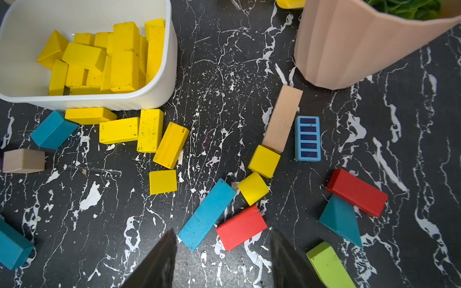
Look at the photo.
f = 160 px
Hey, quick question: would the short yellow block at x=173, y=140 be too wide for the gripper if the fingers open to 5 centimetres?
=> No.
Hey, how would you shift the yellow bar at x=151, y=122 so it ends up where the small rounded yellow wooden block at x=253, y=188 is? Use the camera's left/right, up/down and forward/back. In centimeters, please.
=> Right 14.4 centimetres, down 8.2 centimetres and back 3.8 centimetres.
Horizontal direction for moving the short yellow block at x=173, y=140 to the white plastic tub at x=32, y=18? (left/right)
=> Left.
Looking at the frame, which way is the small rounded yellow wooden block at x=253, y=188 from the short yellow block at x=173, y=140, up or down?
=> Down.
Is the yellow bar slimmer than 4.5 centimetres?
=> Yes.
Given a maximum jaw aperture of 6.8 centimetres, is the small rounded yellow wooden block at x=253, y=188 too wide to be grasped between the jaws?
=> No.
